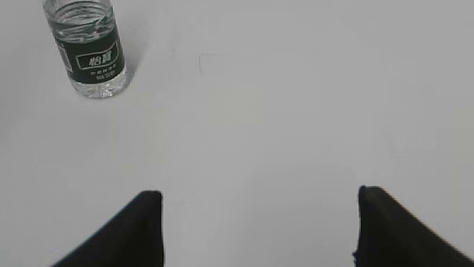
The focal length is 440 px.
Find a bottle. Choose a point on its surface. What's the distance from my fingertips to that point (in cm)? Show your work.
Where the fingertips would meet: at (262, 224), depth ≈ 12.1 cm
Bottle: at (85, 33), depth ≈ 39.1 cm
Ahead = object depth − fingertip depth = 39.1 − 12.1 = 27.0 cm
Right of the fingertips ≈ -16.0 cm
Down from the fingertips ≈ -11.4 cm
Total distance = √(ahead² + right² + down²) = √(27.0² + (-16.0)² + (-11.4)²) = 33.4 cm
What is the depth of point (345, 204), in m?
0.412
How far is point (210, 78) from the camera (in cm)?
50.0
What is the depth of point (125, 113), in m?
0.453
